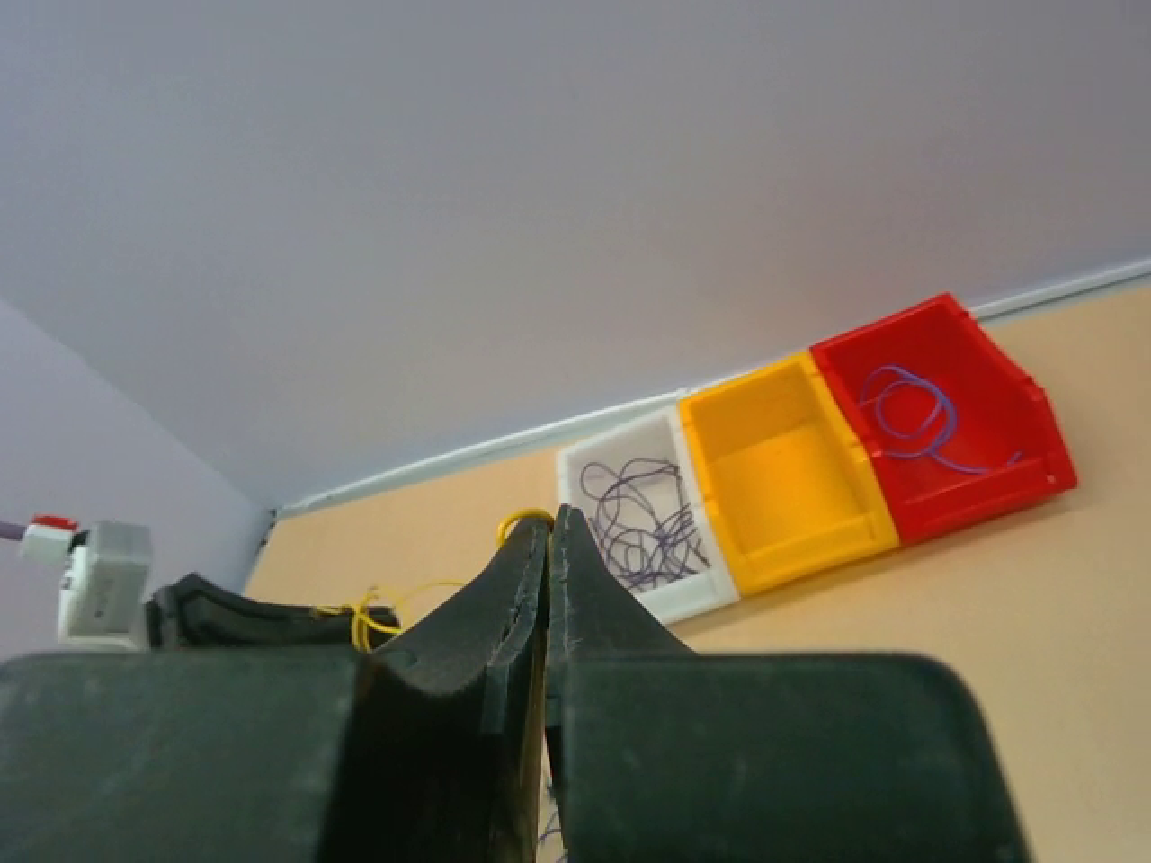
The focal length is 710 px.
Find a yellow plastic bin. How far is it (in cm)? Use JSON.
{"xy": [794, 498], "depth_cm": 59.6}
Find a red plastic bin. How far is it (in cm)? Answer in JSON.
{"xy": [1004, 439], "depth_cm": 53.3}
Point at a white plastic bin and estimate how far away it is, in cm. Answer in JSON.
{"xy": [677, 576], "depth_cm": 59.3}
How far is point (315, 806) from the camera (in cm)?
3.0
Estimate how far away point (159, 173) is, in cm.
64.2
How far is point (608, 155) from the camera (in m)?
0.595
